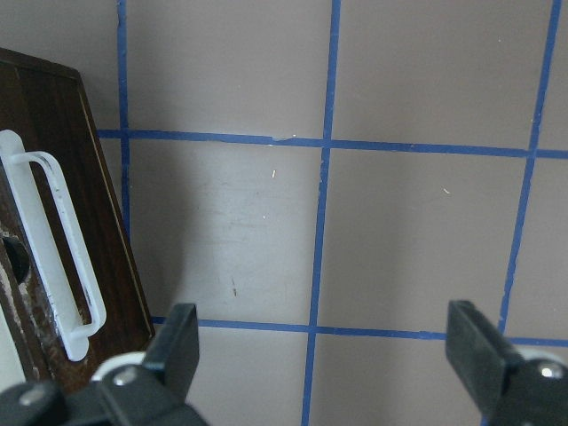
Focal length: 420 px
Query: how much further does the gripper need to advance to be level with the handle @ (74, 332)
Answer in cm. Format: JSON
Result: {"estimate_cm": 17.8}
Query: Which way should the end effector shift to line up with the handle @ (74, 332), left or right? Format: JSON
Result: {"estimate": "left"}
